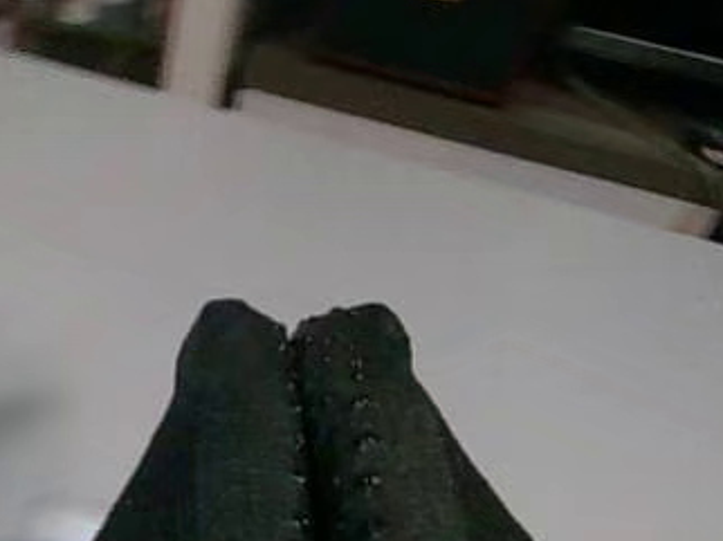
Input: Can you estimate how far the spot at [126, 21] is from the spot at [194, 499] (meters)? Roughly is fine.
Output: 1.04 m
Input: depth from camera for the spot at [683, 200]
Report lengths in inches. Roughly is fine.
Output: 40 in
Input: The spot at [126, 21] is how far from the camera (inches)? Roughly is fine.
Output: 40 in
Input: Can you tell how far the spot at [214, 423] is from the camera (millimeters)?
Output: 71 mm
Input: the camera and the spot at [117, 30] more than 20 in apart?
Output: Yep
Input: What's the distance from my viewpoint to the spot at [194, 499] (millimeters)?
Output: 63 mm
